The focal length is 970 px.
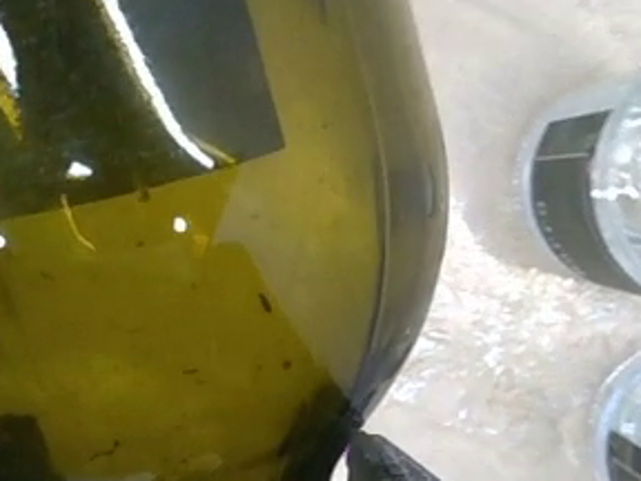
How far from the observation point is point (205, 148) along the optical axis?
0.09 metres

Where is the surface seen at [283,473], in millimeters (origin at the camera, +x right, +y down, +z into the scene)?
(-4, 26, 105)

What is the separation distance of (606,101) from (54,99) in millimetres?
309

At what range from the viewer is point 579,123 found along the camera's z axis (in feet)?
1.26

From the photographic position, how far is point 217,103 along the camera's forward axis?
3.53 inches

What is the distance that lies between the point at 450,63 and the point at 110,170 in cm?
38.7

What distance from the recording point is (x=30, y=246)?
0.09m

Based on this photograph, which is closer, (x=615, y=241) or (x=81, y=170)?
(x=81, y=170)

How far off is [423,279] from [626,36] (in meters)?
0.38

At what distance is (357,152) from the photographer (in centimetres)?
10.2

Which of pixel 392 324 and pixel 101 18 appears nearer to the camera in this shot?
pixel 101 18

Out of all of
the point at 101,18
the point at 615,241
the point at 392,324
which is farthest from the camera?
the point at 615,241

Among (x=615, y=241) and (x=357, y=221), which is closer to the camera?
(x=357, y=221)

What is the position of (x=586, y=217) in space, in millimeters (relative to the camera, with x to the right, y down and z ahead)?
(93, -7, 360)

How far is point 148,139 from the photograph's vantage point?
0.09 meters

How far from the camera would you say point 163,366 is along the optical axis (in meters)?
0.09

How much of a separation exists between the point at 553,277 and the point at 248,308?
0.39 metres

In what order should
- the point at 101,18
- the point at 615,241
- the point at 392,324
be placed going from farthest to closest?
1. the point at 615,241
2. the point at 392,324
3. the point at 101,18

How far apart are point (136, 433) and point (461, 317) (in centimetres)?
38.0

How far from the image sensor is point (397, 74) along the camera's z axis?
110mm

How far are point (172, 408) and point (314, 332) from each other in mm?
16

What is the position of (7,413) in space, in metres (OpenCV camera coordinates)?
(-0.031, 0.017, 0.091)

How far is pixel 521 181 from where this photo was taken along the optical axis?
0.45 m
